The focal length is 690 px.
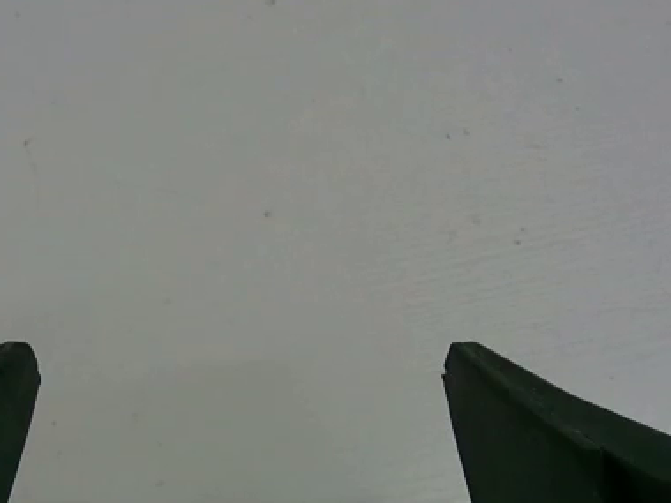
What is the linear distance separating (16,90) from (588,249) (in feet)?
0.87

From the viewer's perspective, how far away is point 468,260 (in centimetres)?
26.9

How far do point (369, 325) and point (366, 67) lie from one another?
13.0 cm

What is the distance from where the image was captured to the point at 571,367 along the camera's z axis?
0.24 m

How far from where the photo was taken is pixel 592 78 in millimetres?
315

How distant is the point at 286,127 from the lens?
12.02 inches

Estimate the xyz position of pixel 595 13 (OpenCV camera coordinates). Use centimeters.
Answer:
(12.0, -11.0, 33.6)

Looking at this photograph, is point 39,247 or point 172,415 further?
point 39,247

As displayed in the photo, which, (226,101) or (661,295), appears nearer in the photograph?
(661,295)

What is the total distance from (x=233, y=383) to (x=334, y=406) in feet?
0.12

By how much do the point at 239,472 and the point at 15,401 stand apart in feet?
0.36

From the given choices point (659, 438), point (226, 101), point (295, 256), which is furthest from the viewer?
point (226, 101)

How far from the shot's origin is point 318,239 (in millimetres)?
275

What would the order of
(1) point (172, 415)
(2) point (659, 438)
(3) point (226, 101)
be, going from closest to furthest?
(2) point (659, 438)
(1) point (172, 415)
(3) point (226, 101)

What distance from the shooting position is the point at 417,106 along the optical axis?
12.16 inches

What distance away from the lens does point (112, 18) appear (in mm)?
348

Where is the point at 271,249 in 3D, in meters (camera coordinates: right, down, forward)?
(-0.026, -0.001, 0.273)

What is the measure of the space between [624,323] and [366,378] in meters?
0.09

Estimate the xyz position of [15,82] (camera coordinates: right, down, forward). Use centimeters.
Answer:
(-15.7, -8.3, 32.7)

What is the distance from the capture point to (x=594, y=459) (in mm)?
86

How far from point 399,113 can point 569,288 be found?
0.342 ft

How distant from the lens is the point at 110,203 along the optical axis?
287 mm
